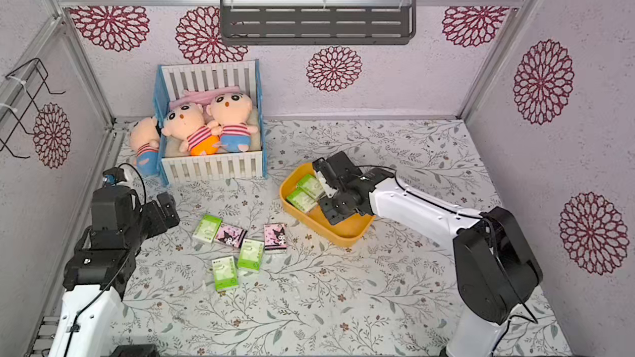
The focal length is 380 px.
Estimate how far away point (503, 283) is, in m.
0.492
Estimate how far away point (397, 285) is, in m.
0.893
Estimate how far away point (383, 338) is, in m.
0.816
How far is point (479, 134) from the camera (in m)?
1.220
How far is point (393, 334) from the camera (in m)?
0.822
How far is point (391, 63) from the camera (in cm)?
113.9
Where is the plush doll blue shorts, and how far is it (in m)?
(230, 113), 1.049 m
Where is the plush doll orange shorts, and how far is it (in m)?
(188, 124), 1.037 m
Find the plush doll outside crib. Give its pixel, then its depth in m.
(143, 132), 1.086 m
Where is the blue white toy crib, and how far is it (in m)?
(209, 115), 1.070 m
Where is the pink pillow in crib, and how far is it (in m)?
(202, 97), 1.152 m
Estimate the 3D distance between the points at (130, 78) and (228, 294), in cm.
70.1
